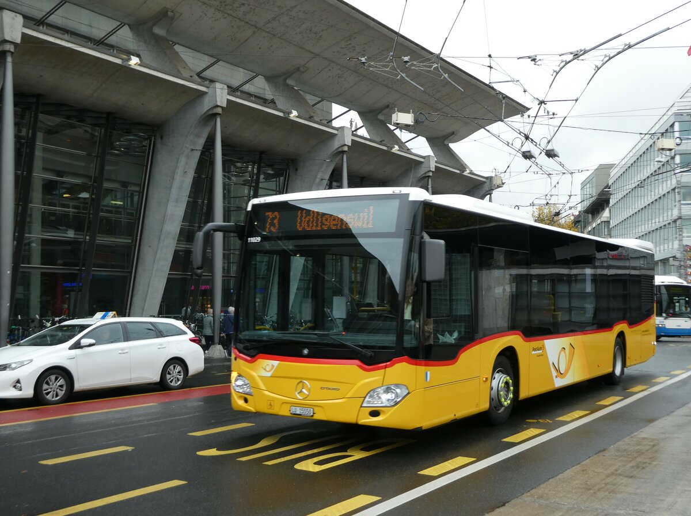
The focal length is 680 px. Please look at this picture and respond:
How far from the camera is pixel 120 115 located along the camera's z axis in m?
24.0

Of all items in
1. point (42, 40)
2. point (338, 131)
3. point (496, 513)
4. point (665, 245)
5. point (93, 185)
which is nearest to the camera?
point (496, 513)

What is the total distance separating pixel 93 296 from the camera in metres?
24.3

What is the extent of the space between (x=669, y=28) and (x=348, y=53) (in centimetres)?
1576

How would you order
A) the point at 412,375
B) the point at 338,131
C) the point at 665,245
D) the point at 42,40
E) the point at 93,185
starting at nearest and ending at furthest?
the point at 412,375, the point at 42,40, the point at 93,185, the point at 338,131, the point at 665,245

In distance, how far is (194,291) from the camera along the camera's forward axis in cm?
2795

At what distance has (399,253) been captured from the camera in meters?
7.18

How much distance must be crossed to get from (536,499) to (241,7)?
2141cm

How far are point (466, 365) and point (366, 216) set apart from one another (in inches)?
85.8

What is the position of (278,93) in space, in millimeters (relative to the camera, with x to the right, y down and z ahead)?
(-2805, -6932, 28844)

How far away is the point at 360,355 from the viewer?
710 centimetres

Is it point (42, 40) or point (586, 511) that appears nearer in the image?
point (586, 511)

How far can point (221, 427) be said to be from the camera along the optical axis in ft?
30.3

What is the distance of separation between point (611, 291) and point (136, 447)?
9.44m

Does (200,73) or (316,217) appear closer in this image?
(316,217)

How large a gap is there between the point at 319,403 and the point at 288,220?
2.14 metres

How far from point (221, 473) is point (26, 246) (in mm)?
18435

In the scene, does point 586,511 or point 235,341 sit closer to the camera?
point 586,511

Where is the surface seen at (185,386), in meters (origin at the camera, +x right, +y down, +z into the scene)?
(-3.33, 2.69, 14.27)

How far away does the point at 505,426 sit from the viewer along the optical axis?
9.30 metres

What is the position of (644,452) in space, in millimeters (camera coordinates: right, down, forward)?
(3316, 2154, 7582)

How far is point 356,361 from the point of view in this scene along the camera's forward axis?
23.3 feet

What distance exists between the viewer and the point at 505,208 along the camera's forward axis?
9.58 metres
